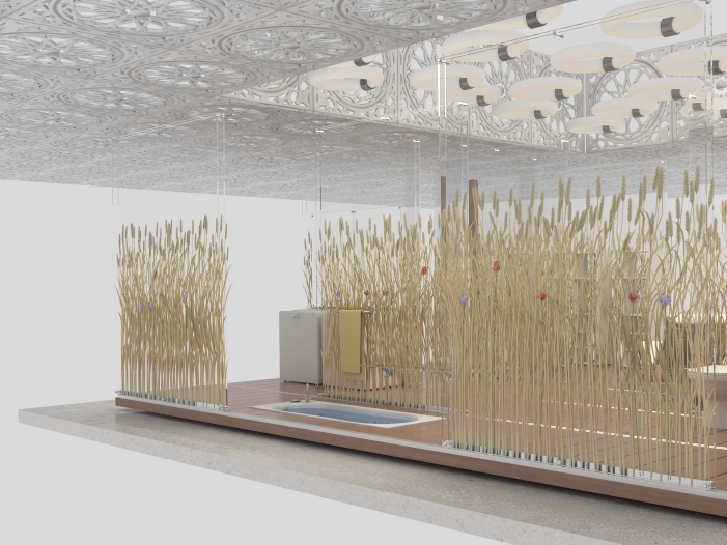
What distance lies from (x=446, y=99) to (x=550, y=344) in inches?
69.7

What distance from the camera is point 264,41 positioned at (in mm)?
6379

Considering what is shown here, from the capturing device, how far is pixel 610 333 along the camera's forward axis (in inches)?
209

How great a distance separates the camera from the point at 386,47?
6610 millimetres

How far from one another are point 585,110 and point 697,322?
1.38 metres

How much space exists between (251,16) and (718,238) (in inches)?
162

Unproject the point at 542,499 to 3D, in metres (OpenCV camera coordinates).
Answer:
(1.04, 1.33, 5.42)

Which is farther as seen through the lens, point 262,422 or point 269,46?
point 262,422

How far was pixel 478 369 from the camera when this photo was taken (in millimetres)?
5969

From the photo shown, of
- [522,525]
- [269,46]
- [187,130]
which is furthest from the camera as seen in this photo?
[187,130]

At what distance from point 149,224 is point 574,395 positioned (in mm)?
4773

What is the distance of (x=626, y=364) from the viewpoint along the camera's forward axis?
5.24 meters

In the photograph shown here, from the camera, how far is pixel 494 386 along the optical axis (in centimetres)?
588

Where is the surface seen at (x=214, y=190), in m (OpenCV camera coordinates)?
(-1.31, -0.72, 7.99)

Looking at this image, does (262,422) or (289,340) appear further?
(289,340)

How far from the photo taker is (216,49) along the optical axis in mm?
6538

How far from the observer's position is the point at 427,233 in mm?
7919

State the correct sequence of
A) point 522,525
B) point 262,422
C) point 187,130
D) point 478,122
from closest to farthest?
point 522,525 → point 478,122 → point 262,422 → point 187,130

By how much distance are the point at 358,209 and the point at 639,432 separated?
13.0 ft

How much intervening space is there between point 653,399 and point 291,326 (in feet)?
18.4

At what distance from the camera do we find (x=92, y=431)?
818cm

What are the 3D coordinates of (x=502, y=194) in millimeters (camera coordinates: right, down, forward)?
(867, -490, 5842)

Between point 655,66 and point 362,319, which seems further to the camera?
point 362,319
